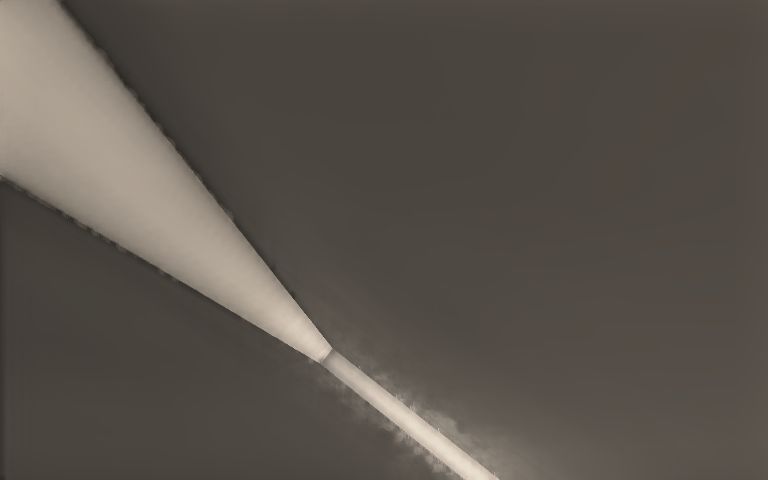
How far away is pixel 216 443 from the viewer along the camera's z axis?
110 millimetres

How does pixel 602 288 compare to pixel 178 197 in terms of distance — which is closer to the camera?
pixel 602 288

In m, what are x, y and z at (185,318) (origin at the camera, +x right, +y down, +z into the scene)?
(-0.138, 0.055, 0.264)

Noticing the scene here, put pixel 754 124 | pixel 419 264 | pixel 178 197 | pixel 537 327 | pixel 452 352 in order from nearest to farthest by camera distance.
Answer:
pixel 754 124 < pixel 537 327 < pixel 419 264 < pixel 452 352 < pixel 178 197

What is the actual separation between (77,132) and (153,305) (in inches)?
6.04

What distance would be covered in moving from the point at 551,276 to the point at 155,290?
274 millimetres

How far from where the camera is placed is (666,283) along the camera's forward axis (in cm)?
9.3

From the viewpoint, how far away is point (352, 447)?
279mm

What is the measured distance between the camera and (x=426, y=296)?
0.227 meters

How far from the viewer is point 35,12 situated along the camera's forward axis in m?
0.217

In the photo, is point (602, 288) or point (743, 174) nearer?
point (743, 174)

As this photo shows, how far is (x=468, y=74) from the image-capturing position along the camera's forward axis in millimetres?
81

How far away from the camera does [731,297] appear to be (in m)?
0.084

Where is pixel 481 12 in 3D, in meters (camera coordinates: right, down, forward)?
(0.018, -0.041, 0.069)

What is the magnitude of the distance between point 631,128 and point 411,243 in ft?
0.376

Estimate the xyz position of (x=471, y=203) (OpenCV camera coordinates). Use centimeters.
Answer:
(2.8, -1.1, 11.9)

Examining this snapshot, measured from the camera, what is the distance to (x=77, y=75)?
0.831ft

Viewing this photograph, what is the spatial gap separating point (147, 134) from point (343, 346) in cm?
100.2

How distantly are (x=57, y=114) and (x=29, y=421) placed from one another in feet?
0.912

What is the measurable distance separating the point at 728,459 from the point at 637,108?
0.534ft

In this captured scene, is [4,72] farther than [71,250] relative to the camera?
Yes

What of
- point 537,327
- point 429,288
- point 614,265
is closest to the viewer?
point 614,265

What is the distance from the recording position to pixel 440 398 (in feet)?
2.054
